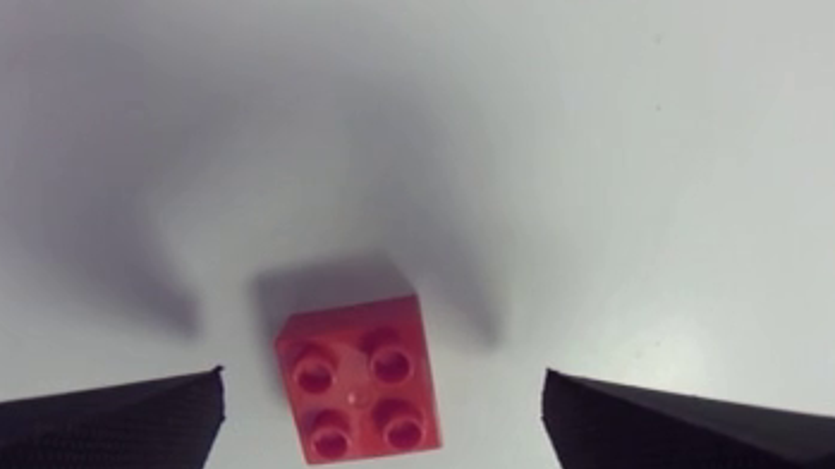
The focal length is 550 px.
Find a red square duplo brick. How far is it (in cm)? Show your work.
Position in the image: (350, 348)
Endpoints: (287, 393), (429, 371)
Size in pixels = √((429 − 287)² + (393 − 371)²) = 144 px
Actual size ≈ 3.0 cm
Depth = focal length × actual size ÷ size in pixels = 550 × 3.0 ÷ 144 = 11.5 cm
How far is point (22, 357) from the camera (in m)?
0.133
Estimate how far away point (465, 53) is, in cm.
11.9
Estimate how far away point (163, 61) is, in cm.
11.9
